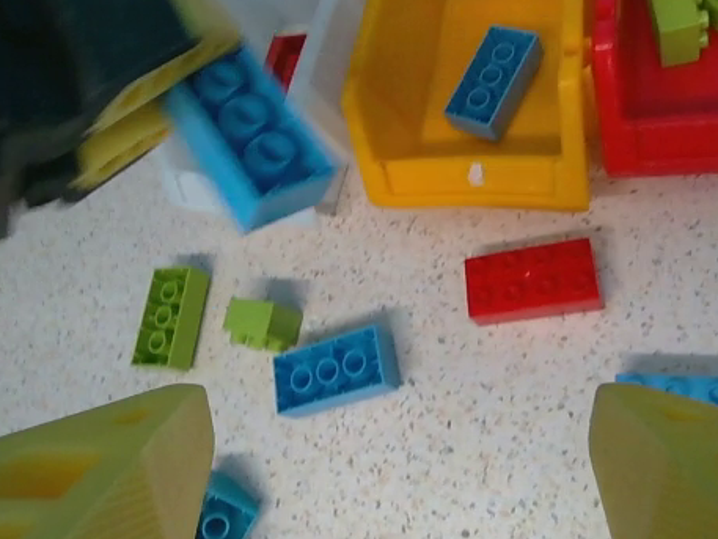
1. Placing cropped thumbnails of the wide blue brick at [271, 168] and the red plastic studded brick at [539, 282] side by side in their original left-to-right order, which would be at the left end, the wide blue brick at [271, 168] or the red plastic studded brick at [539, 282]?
The wide blue brick
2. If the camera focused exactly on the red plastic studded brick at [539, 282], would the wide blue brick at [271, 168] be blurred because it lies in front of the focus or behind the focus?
In front of the focus
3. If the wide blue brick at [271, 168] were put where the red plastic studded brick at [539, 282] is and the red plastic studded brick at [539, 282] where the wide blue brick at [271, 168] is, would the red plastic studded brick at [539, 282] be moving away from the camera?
No
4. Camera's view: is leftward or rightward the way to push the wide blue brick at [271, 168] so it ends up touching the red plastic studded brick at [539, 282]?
Rightward
